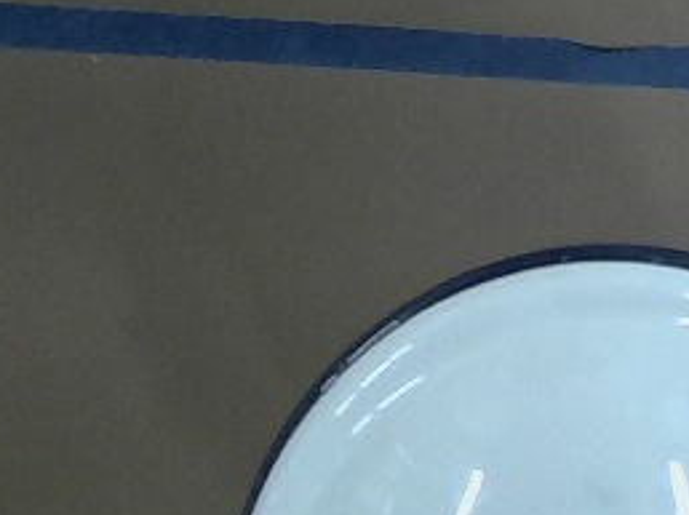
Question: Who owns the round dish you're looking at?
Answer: I can't tell who owns it from the photo.

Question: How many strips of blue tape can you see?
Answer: Just one strip.

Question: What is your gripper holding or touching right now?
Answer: I can't see my gripper in this view, so I can't tell whether it's holding or touching anything.

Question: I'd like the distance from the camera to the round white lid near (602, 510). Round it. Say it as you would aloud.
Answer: nineteen centimetres

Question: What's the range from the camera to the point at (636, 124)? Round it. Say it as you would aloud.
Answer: twenty-seven centimetres

